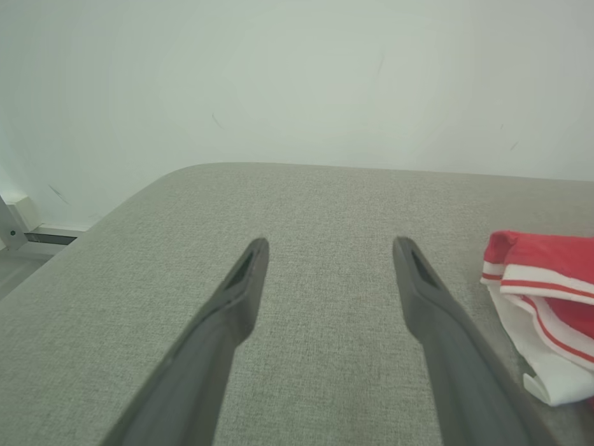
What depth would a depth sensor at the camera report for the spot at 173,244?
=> About 316 mm.
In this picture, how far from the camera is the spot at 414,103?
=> About 570 mm.
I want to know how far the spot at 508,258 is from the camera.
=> About 188 mm.
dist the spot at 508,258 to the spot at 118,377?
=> About 262 mm.
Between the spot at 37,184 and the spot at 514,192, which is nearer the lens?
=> The spot at 514,192.
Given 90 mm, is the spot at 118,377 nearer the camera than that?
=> No.
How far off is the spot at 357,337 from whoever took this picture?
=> About 207 mm.
